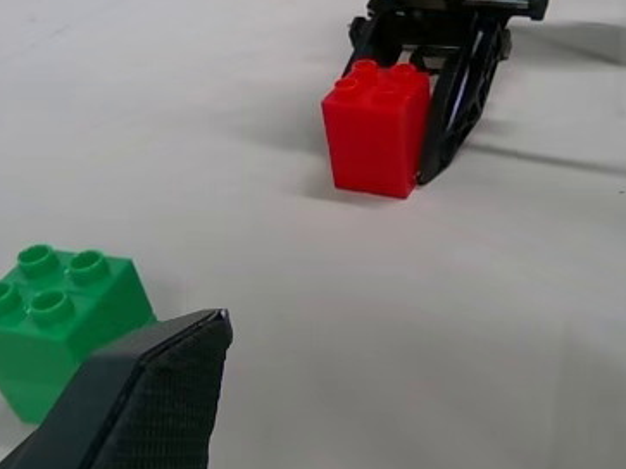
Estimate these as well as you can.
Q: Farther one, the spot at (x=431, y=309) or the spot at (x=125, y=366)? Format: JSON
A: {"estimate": "spot at (x=431, y=309)"}
